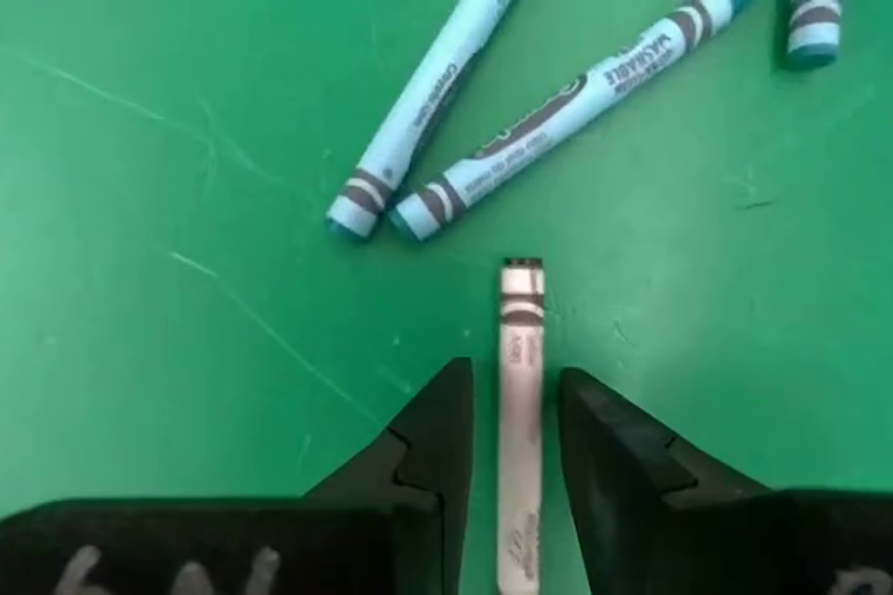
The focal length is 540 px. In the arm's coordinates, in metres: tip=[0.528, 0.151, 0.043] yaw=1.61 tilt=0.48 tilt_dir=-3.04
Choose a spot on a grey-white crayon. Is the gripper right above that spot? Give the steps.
Grey-white crayon: at (518, 331)
Where the gripper would land: (509, 390)
Offset right in the image ≈ 0.001 m
Offset up in the image ≈ 0.012 m
Image right, in the arm's axes = (cos(yaw), sin(yaw)) = (cos(1.61), sin(1.61)) = (-0.039, 0.999)
Image up, in the arm's axes = (-sin(yaw), cos(yaw)) = (-0.999, -0.039)
Move = offset right × image right + offset up × image up = 0.001 × (-0.039, 0.999) + 0.012 × (-0.999, -0.039) = (-0.012, 0.001) m
Target = tip + move = (0.528, 0.151) + (-0.012, 0.001) = (0.516, 0.152) m
Distance to move = √((-0.012)² + 0.001²) = 0.012 m
Lined up (within 0.02 m)? 0.012 < 0.02, so yes
